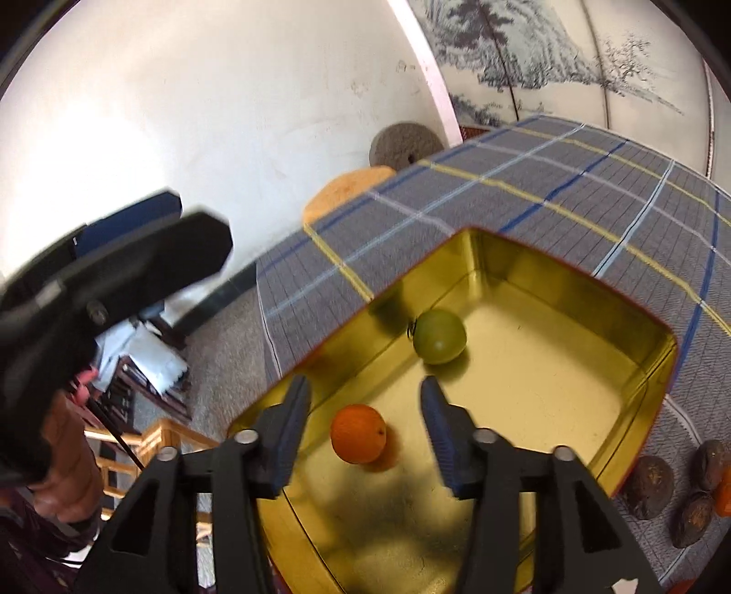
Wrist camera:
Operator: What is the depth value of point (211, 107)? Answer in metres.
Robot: 0.96
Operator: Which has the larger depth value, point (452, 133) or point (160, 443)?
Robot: point (452, 133)
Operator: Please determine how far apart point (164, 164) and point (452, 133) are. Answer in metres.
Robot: 1.67
